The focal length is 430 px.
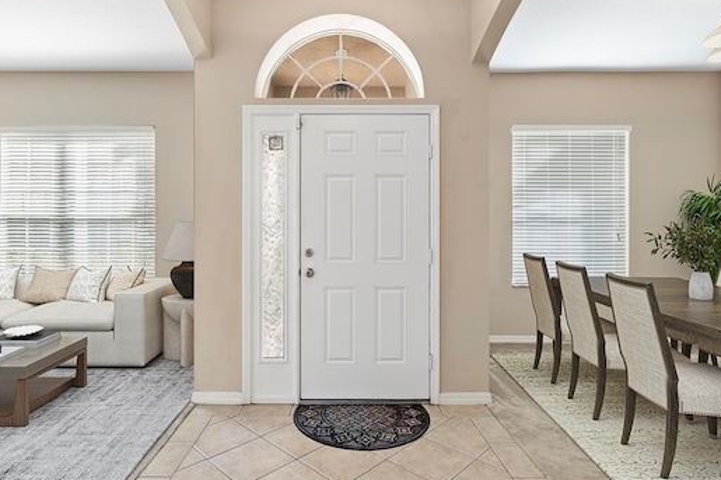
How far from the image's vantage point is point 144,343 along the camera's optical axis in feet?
12.5

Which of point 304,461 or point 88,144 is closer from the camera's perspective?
point 304,461

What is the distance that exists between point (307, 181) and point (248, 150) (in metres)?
0.48

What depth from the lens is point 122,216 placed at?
478 centimetres

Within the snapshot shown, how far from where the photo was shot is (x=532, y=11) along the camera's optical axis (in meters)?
3.63

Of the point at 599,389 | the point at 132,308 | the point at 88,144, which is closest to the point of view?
the point at 599,389

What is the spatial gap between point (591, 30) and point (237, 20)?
121 inches

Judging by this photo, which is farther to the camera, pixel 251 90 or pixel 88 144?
pixel 88 144

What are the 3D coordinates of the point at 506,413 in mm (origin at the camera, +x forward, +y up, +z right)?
(3092, -1203, 1003)

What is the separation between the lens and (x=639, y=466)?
2413 millimetres

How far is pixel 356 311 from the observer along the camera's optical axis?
3.18 meters

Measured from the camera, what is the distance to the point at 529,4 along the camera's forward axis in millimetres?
3524

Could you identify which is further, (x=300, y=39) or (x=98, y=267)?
(x=98, y=267)

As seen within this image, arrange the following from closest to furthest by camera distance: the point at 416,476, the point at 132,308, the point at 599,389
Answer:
the point at 416,476, the point at 599,389, the point at 132,308

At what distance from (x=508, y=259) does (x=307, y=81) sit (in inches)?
119

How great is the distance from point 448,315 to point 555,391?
1120 mm

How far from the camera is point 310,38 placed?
130 inches

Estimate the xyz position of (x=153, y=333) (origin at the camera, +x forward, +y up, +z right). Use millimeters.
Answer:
(3979, -877, -1945)

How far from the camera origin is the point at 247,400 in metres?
3.14

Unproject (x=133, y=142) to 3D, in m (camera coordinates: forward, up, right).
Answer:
(4.77, 1.11, -2.57)

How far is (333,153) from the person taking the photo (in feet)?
10.3

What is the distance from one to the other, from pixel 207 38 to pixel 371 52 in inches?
48.3

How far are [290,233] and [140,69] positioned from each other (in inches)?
121
